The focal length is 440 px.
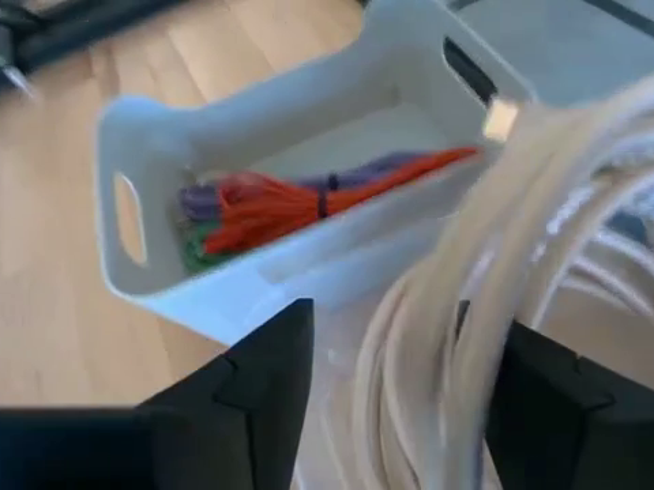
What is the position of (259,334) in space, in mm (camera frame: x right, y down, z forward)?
(-13, 17, 84)

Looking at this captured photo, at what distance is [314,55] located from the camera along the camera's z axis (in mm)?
370

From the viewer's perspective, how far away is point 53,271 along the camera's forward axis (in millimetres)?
304

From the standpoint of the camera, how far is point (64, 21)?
1.522 ft

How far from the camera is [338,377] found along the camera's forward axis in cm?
22.3

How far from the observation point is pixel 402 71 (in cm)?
28.3

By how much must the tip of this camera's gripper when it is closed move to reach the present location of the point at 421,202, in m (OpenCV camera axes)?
(0.024, -0.036, 0.075)

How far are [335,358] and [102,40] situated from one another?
422 mm

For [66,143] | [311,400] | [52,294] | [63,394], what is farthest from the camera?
[66,143]

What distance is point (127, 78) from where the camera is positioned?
412mm

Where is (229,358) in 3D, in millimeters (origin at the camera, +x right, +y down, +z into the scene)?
(-16, 19, 74)

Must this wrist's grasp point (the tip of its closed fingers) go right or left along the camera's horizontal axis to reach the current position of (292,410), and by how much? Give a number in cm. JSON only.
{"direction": "left", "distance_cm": 2.2}

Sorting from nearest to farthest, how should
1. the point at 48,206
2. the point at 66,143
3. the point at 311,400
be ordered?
1. the point at 311,400
2. the point at 48,206
3. the point at 66,143

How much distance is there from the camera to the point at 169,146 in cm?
27.2

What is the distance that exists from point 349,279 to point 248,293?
5.1 cm

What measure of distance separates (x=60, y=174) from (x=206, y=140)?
152 mm

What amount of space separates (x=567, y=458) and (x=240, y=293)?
148mm

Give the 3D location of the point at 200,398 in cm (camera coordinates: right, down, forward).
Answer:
(-1.7, 2.1, 6.2)

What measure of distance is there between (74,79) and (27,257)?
0.205 metres

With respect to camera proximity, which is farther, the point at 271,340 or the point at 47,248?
the point at 47,248

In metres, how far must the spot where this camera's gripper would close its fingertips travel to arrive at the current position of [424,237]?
0.107

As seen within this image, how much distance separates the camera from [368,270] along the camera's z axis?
0.217 m

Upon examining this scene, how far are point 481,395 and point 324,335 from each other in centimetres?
16.5

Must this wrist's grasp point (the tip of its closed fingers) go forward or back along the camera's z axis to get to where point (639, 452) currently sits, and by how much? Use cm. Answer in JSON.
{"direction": "back", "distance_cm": 6.0}

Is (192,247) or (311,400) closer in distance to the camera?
(311,400)

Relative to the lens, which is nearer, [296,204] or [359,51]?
[296,204]

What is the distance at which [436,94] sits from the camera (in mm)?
281
